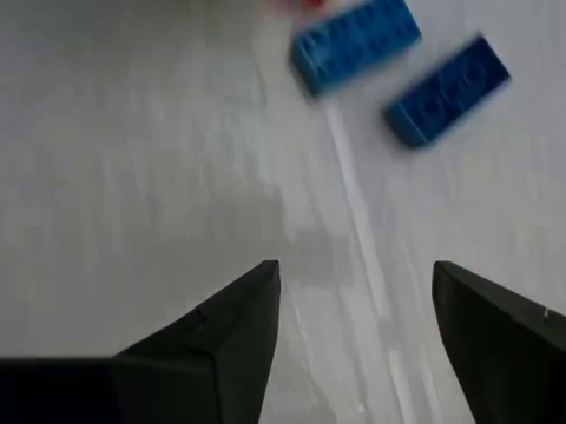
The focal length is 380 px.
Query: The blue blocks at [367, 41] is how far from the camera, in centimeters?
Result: 19.9 centimeters
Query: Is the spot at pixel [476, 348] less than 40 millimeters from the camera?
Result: nope
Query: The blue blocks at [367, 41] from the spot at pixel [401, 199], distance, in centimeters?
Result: 8.8 centimeters
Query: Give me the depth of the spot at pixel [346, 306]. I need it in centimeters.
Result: 21.4 centimeters
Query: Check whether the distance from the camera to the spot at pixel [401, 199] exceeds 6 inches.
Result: yep
